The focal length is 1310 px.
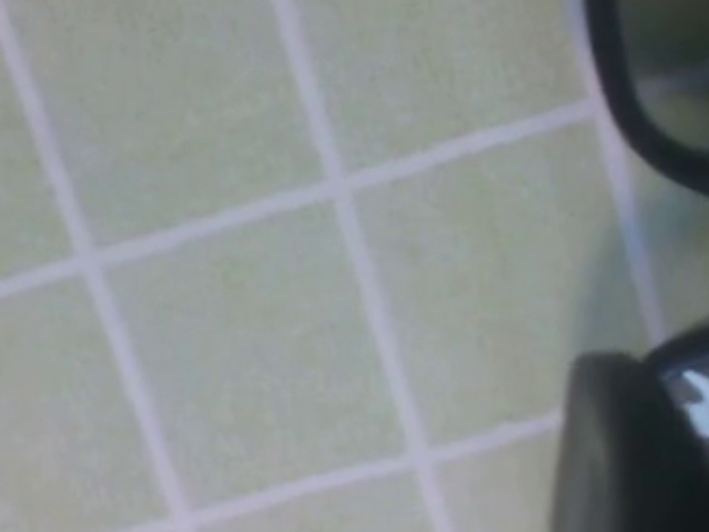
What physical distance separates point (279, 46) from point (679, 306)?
0.243 ft

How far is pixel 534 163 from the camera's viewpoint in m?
0.202

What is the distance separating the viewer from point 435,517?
0.220m

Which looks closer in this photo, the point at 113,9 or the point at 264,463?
the point at 113,9

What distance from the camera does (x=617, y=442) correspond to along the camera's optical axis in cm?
10.3

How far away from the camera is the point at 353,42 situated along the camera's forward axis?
0.640 ft

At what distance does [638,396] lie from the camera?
0.104 metres

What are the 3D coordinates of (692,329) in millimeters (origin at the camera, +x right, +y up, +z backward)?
(52, -10, -211)

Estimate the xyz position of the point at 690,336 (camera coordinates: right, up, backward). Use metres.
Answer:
(0.052, -0.011, -0.210)

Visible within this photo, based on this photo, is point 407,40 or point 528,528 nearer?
point 407,40

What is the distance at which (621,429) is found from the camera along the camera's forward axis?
0.337 ft

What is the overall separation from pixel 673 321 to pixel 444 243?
38 millimetres

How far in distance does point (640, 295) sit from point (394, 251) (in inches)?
1.53

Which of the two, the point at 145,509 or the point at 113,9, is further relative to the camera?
the point at 145,509

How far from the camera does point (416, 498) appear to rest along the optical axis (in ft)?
0.717

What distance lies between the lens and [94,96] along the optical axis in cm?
19.6

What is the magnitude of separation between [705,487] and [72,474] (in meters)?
0.145

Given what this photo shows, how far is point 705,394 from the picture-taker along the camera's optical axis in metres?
0.209

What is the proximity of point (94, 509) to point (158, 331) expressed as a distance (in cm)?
3.4

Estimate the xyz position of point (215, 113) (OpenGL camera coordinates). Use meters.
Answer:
(-0.021, 0.023, -0.197)
